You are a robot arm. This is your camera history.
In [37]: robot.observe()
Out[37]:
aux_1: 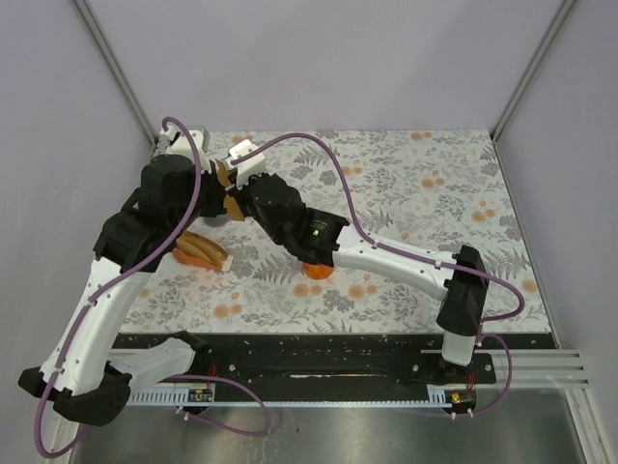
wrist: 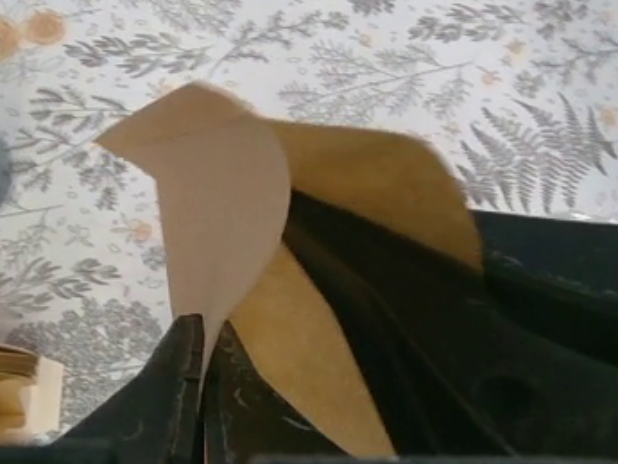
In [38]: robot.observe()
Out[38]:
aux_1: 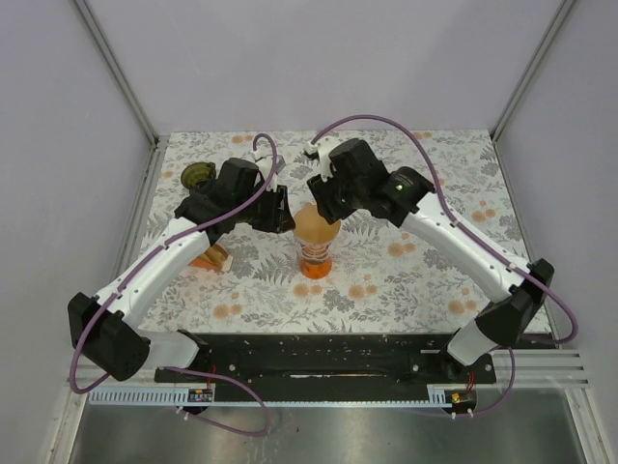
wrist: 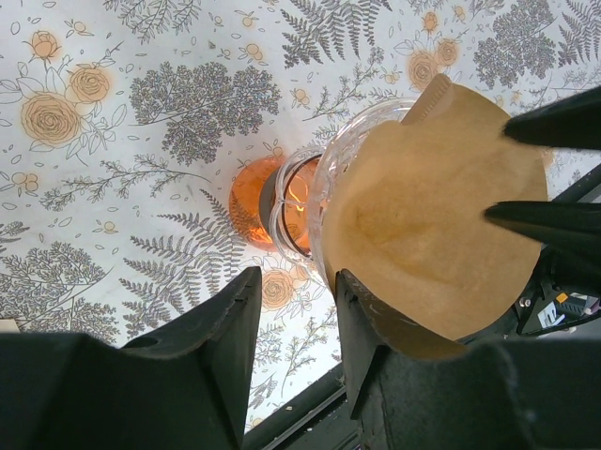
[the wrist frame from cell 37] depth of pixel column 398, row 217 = 0.137 m
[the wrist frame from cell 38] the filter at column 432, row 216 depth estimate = 0.195 m
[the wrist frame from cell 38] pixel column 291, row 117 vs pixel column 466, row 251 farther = pixel column 291, row 117
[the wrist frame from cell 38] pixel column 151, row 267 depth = 0.320 m
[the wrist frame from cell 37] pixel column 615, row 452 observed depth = 0.093 m
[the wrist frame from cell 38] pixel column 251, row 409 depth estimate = 0.366 m
